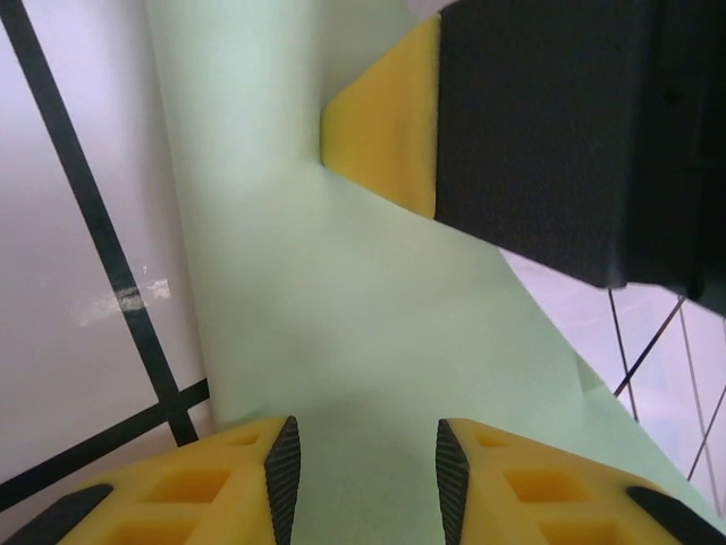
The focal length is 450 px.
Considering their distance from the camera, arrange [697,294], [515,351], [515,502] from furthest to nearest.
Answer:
1. [515,351]
2. [697,294]
3. [515,502]

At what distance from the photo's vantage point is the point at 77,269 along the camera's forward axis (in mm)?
76

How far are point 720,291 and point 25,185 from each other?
0.389ft

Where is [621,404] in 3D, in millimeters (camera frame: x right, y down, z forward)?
(129, 64, 220)

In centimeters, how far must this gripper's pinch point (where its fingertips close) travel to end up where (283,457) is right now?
2.0

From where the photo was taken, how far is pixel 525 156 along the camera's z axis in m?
0.075

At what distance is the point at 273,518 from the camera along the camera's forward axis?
0.076m

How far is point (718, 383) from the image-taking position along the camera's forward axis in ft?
1.109

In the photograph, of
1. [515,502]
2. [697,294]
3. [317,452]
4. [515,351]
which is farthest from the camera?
[515,351]

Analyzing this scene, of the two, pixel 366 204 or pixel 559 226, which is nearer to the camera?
pixel 559 226

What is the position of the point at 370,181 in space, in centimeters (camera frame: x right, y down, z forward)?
(0.2, -2.0, 9.4)

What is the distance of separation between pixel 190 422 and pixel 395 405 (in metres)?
0.056

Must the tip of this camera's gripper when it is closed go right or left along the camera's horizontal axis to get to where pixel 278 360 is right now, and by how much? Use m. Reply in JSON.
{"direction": "left", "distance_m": 0.020}

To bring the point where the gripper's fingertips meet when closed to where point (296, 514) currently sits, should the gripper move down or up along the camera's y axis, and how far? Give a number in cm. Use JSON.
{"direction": "down", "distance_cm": 2.0}

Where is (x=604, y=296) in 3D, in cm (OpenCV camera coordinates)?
(11.6, 1.0, 21.3)

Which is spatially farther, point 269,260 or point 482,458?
point 269,260

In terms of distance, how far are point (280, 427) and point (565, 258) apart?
2.36 inches

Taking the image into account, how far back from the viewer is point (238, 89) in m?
0.097

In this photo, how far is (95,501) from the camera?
6.0 centimetres

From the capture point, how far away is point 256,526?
0.066 meters

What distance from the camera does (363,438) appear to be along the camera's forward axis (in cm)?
11.4

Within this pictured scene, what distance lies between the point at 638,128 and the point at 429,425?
3.69 inches

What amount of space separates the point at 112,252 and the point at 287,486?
0.055m

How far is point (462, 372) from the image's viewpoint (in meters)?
0.142

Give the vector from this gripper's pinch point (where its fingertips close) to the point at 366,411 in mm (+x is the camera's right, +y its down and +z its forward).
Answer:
(0, 1, 22)

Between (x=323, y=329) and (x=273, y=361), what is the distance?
1.5 cm

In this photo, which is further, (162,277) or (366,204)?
(366,204)
